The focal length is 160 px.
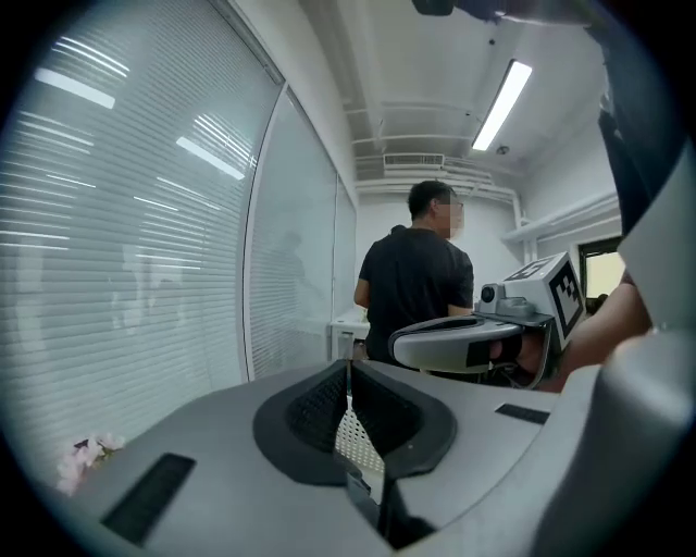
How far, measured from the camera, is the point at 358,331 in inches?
61.79

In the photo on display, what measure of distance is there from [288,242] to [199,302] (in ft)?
1.930

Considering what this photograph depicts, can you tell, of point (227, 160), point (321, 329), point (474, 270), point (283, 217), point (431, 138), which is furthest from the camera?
point (474, 270)

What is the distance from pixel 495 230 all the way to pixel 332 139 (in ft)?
10.285

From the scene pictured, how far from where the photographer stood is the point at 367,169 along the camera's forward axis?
105.51 inches

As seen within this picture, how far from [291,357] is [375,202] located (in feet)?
9.389

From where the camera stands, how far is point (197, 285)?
42.3 cm

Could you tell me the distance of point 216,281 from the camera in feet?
1.636

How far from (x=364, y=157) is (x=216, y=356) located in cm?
318.2

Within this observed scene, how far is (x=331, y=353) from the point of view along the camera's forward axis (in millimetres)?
1640

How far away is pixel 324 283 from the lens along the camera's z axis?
58.16 inches

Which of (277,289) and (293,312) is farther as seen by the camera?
(293,312)

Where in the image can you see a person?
[419,284]

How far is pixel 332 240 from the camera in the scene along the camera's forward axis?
162.8 centimetres

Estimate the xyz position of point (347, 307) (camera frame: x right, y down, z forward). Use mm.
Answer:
(-1, 382, 2268)

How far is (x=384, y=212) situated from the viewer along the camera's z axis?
9.322ft

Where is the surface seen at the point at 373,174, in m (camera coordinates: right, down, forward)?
(0.472, -1.913, 2.664)

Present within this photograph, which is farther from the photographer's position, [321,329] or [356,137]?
[356,137]
